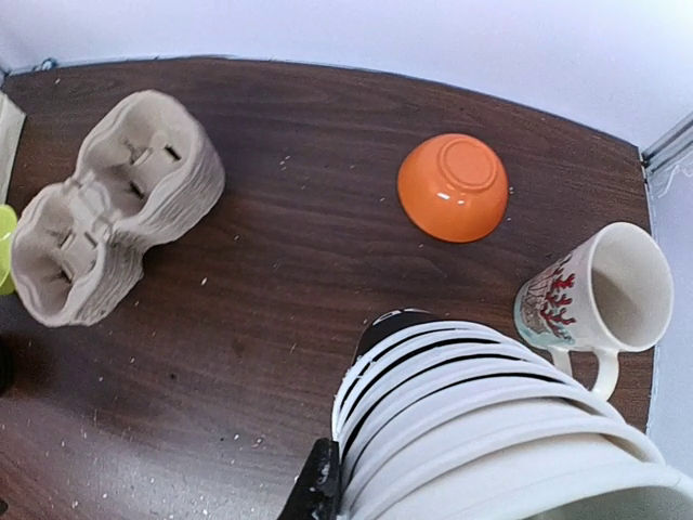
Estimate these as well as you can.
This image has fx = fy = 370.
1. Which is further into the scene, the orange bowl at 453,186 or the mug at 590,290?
The orange bowl.
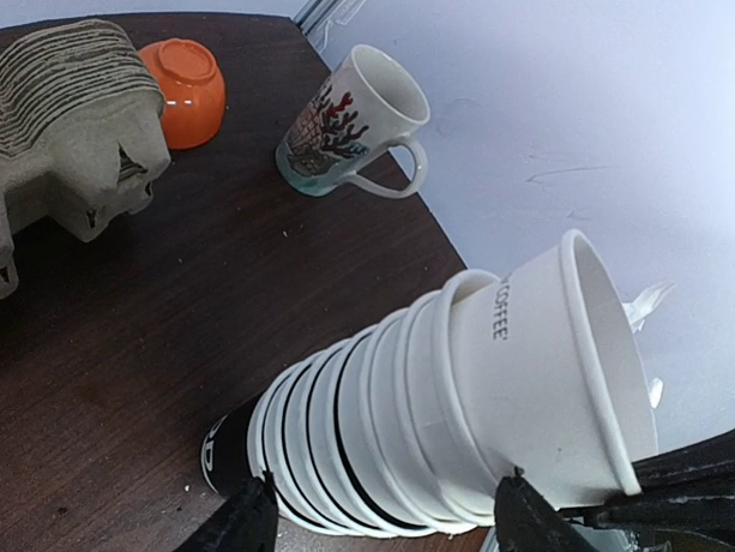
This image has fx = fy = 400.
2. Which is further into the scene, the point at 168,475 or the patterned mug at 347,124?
The patterned mug at 347,124.
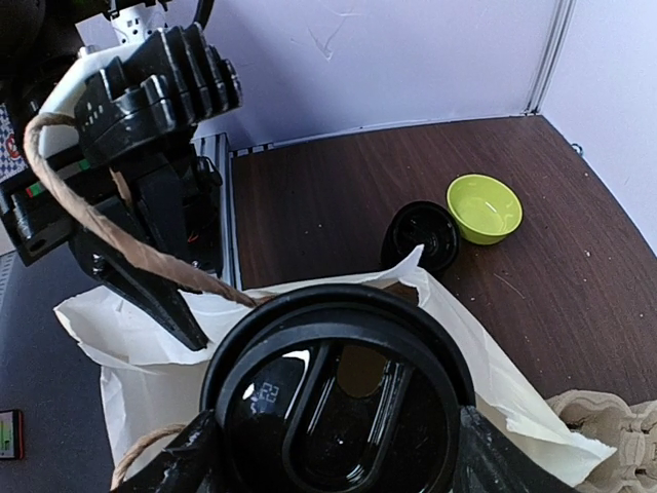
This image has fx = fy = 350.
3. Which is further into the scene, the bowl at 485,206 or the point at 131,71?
The bowl at 485,206.
